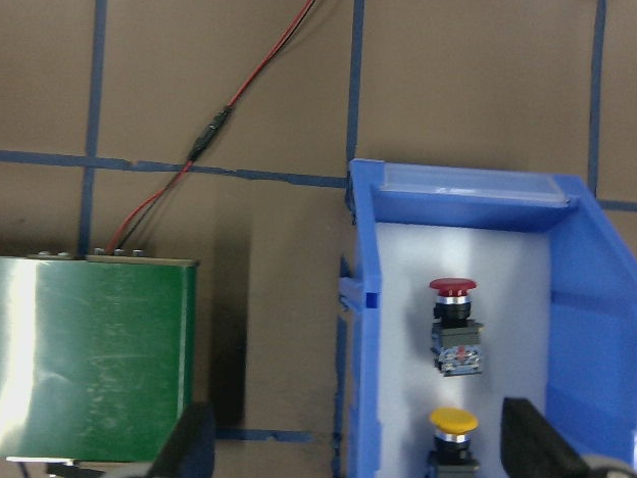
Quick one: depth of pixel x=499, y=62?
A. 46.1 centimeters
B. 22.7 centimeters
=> A
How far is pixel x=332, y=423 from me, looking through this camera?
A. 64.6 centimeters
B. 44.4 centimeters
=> B
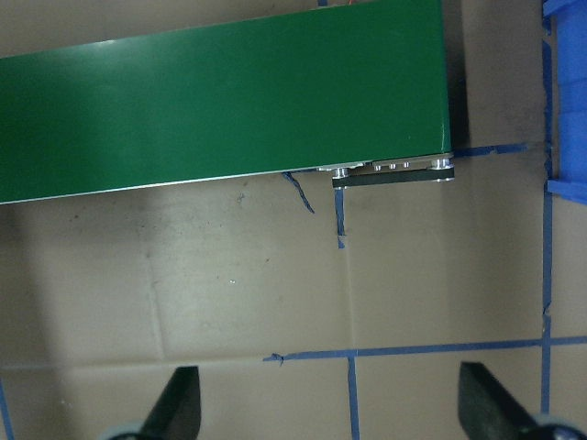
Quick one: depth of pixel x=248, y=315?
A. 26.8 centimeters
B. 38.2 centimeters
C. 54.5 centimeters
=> C
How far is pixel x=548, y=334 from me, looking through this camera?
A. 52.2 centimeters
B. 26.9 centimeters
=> A
